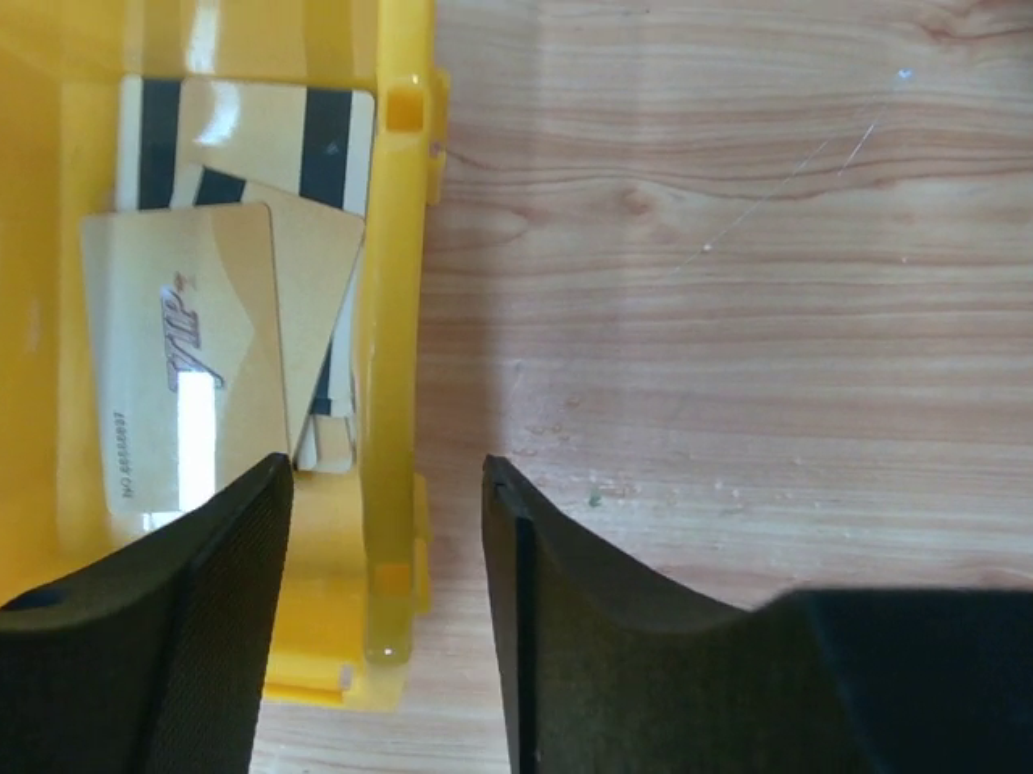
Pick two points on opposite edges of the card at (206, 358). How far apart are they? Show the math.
True size ≈ 5.4 cm
Endpoints: (96, 368), (280, 353)
Size in pixels = √((280 - 96)² + (368 - 353)²) = 185 px
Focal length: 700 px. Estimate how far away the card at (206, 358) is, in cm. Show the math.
Distance from the camera = focal length · true size / size in pixels = 700 · 5.4 / 185 = 20.4 cm
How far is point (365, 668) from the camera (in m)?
0.151
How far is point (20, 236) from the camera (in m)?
0.180
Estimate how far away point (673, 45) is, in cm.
19.5
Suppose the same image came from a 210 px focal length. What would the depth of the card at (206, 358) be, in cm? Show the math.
Distance from the camera = focal length · true size / size in pixels = 210 · 5.4 / 185 = 6.1 cm
